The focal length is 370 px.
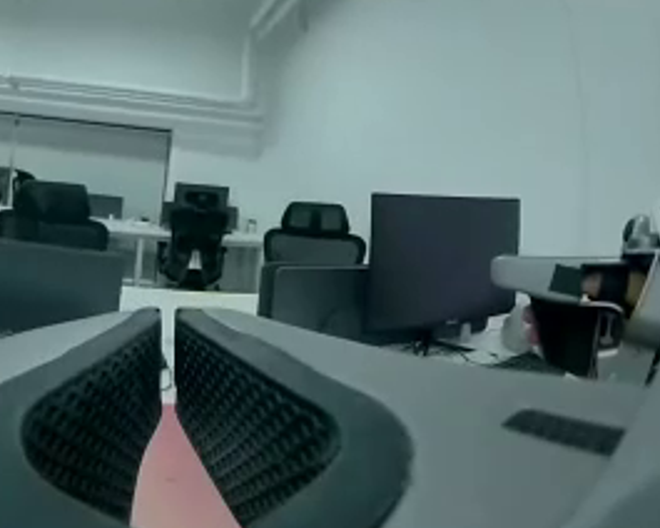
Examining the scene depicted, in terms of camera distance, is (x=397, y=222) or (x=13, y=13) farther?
(x=13, y=13)

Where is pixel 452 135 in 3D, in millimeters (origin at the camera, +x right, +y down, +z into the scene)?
(629, -589, 1903)

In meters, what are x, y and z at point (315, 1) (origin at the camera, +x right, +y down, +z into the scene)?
(0.035, -2.262, 2.886)

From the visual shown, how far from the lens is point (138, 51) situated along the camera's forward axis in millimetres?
2994

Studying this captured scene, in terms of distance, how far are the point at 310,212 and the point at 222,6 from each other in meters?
2.899

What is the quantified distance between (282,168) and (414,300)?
2718mm

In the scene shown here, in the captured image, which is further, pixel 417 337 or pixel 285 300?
pixel 417 337

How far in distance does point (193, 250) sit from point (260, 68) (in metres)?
2.127

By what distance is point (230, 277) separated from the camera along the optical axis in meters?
3.817

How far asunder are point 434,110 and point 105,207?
2.975 meters

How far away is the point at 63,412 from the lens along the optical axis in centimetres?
9.0

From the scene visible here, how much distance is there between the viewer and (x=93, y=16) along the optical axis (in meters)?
2.655

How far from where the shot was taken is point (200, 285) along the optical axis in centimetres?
308.6

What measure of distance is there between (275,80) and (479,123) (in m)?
2.614

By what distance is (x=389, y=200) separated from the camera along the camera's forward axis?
1.025 metres

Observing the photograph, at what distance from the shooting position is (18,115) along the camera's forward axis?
2.724 m

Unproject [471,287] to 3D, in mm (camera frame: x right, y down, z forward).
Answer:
(421, 81, 1235)

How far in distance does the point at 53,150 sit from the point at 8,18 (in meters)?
1.555

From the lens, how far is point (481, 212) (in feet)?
3.979

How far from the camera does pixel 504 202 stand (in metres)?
1.265

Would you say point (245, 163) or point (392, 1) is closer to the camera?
point (392, 1)

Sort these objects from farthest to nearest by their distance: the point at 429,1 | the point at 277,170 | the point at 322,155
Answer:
the point at 277,170 → the point at 322,155 → the point at 429,1

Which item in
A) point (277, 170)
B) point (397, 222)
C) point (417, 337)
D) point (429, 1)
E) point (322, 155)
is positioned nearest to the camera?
point (397, 222)
